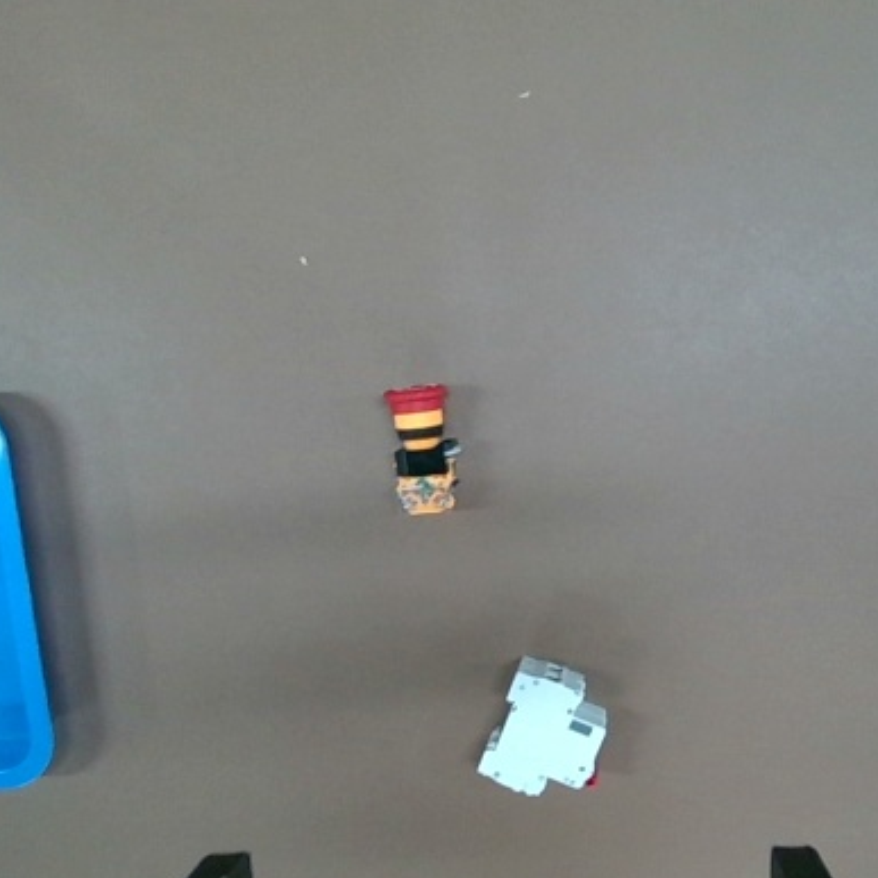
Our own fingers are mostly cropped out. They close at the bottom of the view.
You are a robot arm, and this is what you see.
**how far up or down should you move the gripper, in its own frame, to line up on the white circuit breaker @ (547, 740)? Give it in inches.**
Go 4.2 inches down.

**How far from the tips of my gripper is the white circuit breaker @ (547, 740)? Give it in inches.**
Looks like 15.5 inches.

